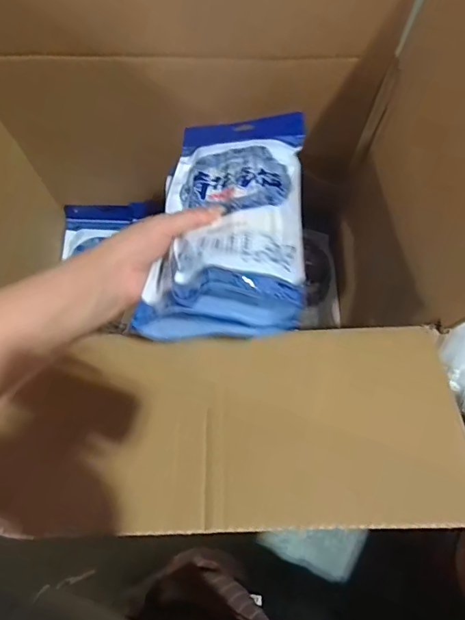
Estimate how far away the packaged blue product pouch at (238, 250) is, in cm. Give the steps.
Edge pixels: (218, 124), (218, 336)
Actual size ≈ 21.8 cm
Size in the image = 336 − 124 = 212 px
Focal length ≈ 470 px
Distance = focal length × actual size ÷ size in the image = 470 × 21.8 ÷ 212 = 48.3 cm
